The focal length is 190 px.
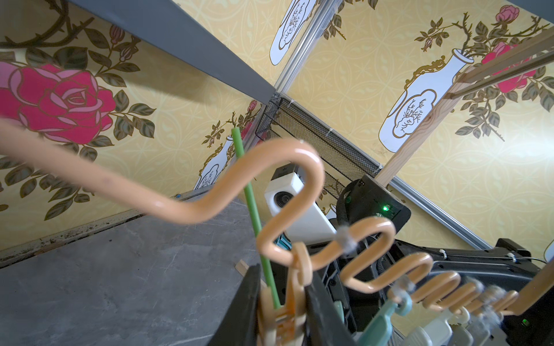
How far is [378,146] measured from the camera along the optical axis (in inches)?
26.25

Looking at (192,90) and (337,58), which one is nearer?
(192,90)

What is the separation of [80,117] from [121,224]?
233mm

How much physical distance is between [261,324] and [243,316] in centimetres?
1.7

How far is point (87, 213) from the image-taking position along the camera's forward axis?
38.4 centimetres

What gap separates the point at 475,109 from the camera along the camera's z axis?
1.894 ft

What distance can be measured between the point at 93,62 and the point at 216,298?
1.438 feet

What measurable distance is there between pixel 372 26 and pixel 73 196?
878 millimetres

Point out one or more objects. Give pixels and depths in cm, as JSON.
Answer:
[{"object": "peach clothespin", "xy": [289, 311], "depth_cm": 7.8}]

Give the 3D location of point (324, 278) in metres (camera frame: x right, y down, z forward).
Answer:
(0.040, 0.090, 0.168)

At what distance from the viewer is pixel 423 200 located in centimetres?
61.4

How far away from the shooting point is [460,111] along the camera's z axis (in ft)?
1.930

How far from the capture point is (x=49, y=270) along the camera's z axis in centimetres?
29.8

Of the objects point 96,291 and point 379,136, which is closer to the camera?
point 96,291

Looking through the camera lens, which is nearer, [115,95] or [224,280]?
[115,95]

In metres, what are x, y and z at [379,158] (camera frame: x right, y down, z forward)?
(0.351, -0.029, 0.669)

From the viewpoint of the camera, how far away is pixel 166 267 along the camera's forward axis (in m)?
0.402

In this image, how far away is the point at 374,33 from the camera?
0.636 m
